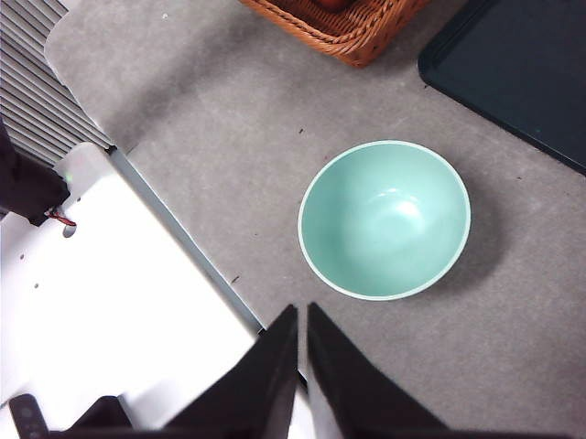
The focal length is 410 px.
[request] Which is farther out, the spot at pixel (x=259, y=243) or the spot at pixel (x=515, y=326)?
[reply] The spot at pixel (x=259, y=243).
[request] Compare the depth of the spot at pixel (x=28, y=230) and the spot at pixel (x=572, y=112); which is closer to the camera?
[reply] The spot at pixel (x=572, y=112).
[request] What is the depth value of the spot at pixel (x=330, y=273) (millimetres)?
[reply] 311 mm.
